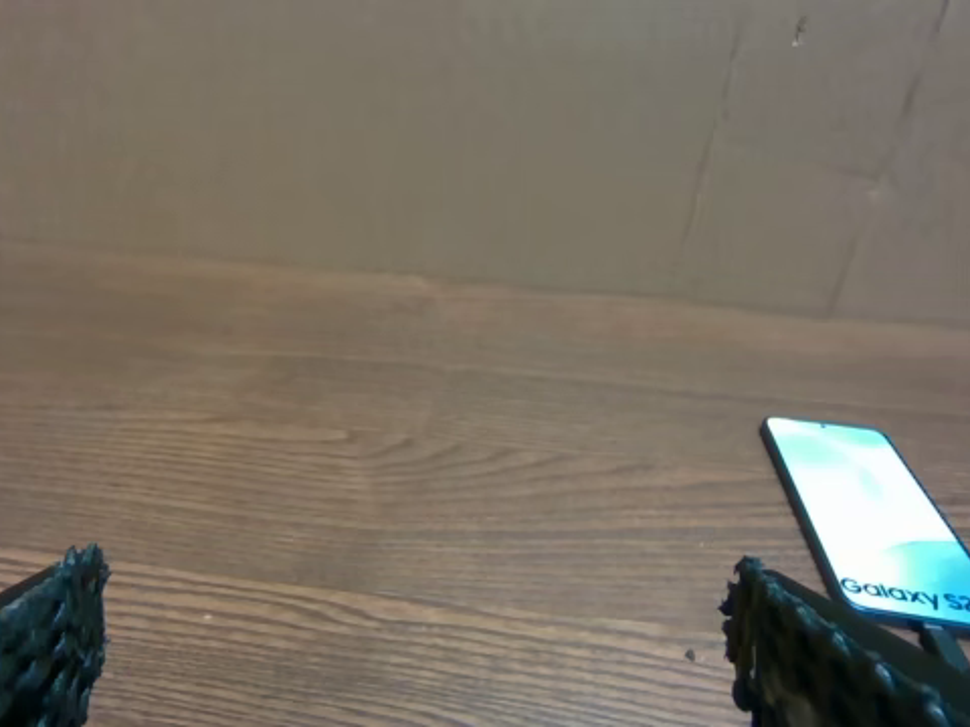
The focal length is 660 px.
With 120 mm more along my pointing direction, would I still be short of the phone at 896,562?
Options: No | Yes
Yes
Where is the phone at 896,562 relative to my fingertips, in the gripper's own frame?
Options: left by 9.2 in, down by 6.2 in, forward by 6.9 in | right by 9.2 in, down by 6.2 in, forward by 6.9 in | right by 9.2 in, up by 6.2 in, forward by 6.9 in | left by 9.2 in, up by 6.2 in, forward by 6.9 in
right by 9.2 in, down by 6.2 in, forward by 6.9 in
